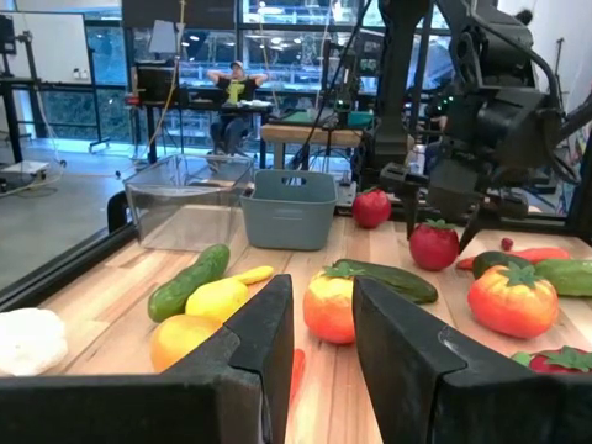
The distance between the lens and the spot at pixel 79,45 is 433.7 centimeters.
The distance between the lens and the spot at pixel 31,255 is 240.8 centimeters.
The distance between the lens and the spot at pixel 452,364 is 6.1 centimeters.
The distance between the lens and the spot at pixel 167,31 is 429.9 centimeters.
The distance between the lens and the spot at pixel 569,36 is 433.9 centimeters.
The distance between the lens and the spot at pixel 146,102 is 368.5 centimeters.
